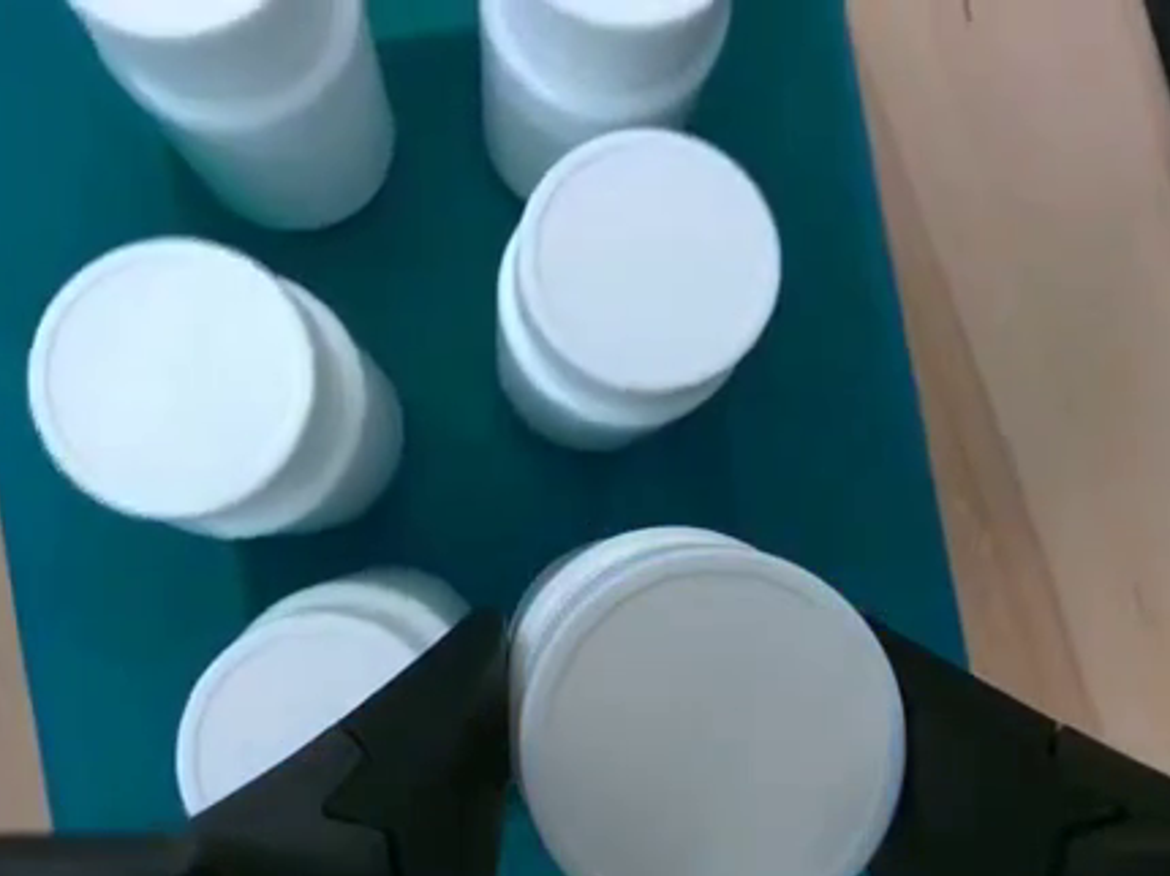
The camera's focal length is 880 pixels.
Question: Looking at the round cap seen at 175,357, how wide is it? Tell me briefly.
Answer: 3.4 cm

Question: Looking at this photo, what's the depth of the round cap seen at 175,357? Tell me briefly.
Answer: That's 10.9 cm.

